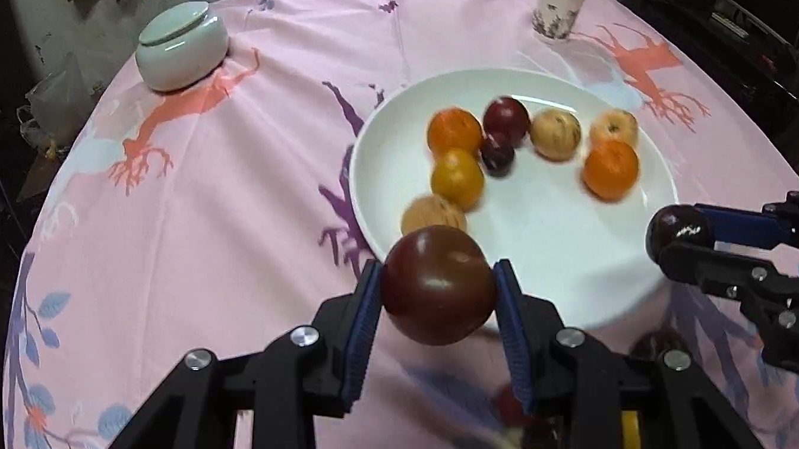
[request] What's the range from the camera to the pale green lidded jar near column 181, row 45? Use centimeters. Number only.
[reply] 34.3
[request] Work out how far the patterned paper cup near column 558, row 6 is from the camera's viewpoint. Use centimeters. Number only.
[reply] 40.7
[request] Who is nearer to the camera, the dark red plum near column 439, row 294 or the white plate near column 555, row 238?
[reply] dark red plum
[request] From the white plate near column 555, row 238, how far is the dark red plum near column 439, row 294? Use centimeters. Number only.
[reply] 17.3
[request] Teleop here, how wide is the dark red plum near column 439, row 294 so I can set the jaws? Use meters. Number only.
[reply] 0.035
